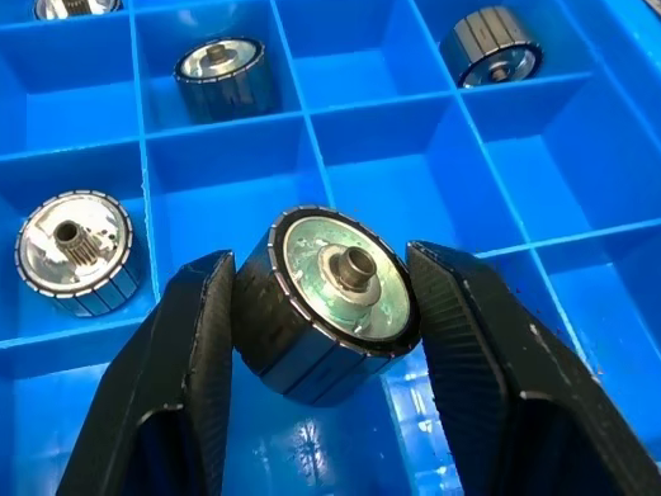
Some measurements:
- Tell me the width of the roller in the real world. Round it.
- 0.03 metres
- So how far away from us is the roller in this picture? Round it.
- 0.13 metres
